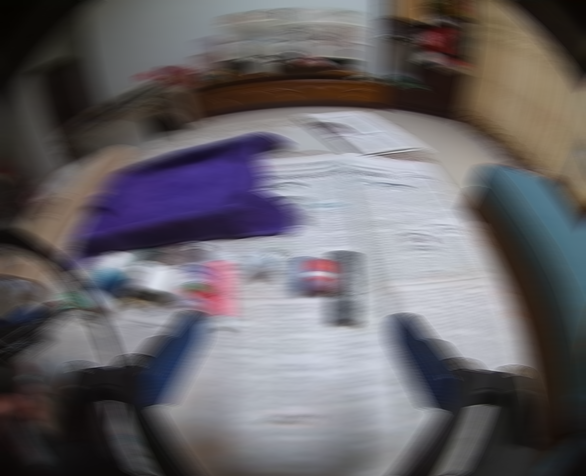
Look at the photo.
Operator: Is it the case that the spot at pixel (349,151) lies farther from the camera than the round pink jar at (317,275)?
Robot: yes
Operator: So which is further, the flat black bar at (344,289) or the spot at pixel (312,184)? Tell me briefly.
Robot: The spot at pixel (312,184) is deeper.
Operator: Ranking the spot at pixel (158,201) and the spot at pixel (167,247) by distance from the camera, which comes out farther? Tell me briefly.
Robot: The spot at pixel (158,201), I'd say.
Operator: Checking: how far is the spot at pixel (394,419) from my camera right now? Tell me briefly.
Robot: It's 5.4 inches away.
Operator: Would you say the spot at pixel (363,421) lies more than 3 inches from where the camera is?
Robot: yes
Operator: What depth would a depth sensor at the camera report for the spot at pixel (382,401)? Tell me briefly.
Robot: Looks like 5.9 inches.
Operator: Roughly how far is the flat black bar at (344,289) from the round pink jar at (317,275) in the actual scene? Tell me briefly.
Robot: I'd say 1.2 inches.
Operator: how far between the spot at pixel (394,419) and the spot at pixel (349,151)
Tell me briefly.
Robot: ~16.6 inches
